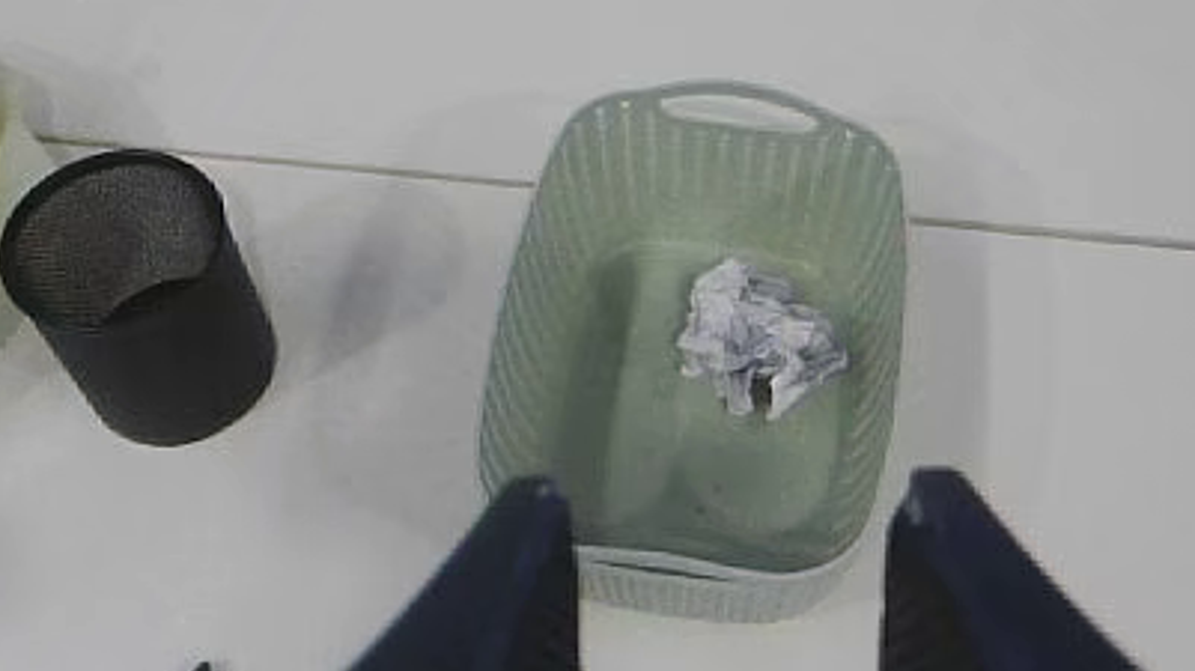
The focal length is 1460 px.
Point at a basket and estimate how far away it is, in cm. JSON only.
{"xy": [555, 296], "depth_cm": 62.3}
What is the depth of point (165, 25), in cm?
75.8
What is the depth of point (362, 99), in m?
0.736
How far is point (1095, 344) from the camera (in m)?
0.672
